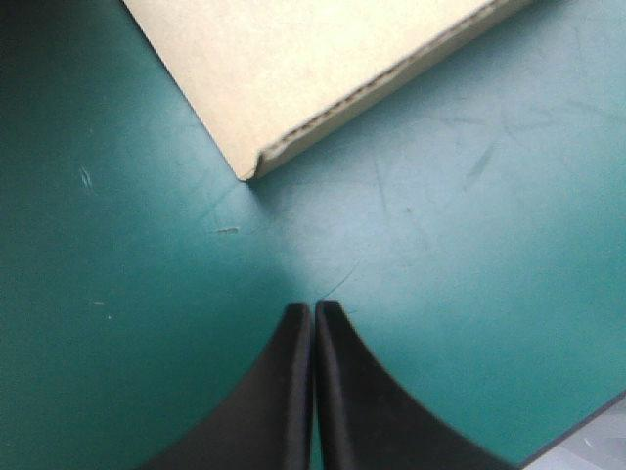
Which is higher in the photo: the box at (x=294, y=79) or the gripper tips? the box at (x=294, y=79)
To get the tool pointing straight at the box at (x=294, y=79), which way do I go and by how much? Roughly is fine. left by 6 mm, then up by 54 mm
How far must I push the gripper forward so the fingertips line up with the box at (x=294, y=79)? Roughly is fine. about 81 mm
